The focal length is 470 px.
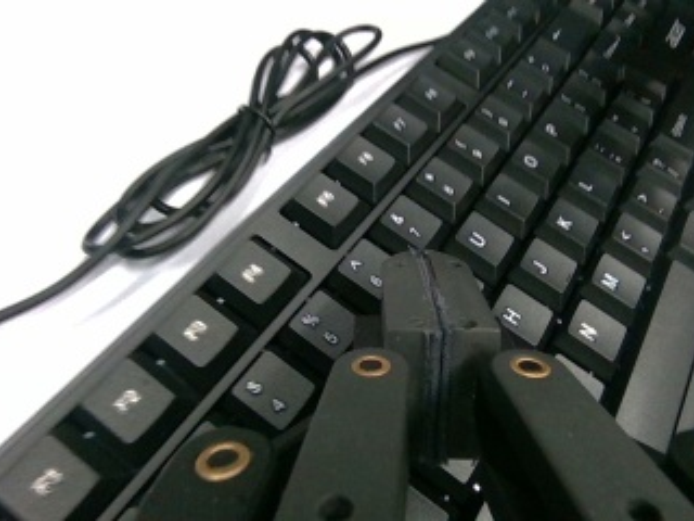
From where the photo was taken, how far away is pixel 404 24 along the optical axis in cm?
20.8

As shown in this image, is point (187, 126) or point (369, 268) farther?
point (187, 126)

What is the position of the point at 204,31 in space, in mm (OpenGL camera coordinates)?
(-57, 92, -192)

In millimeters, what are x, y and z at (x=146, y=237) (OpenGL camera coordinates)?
(-56, 6, -136)

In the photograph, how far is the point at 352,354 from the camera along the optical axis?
7.1 cm

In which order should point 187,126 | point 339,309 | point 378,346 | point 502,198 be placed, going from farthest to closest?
1. point 187,126
2. point 502,198
3. point 339,309
4. point 378,346

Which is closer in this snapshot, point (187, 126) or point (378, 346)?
point (378, 346)

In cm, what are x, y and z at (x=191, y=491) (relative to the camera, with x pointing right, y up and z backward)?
(-1.7, -2.5, -5.2)

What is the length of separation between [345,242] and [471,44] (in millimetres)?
99

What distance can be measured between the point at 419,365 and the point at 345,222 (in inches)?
2.38

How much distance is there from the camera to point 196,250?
5.62 inches

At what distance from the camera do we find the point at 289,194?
0.134 m

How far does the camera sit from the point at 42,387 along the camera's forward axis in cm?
12.1

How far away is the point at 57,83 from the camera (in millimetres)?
170

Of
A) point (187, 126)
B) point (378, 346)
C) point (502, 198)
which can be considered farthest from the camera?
point (187, 126)

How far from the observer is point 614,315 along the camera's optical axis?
124 mm

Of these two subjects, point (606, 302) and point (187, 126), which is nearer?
point (606, 302)

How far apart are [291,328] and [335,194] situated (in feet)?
0.134

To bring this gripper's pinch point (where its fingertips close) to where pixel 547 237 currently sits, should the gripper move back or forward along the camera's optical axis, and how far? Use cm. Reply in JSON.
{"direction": "forward", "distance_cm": 2.1}

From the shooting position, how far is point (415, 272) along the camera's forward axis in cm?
9.4

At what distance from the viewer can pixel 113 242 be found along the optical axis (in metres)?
0.131

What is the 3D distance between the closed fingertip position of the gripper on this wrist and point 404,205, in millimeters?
30

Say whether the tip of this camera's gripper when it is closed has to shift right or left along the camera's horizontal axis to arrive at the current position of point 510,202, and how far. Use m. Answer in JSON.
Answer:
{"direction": "right", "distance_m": 0.032}

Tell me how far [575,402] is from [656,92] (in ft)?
0.558

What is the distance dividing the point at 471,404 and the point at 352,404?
26mm

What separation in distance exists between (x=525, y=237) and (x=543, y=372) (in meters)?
0.078

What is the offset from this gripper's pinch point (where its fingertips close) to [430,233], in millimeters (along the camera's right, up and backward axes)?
(6, 15, -16)
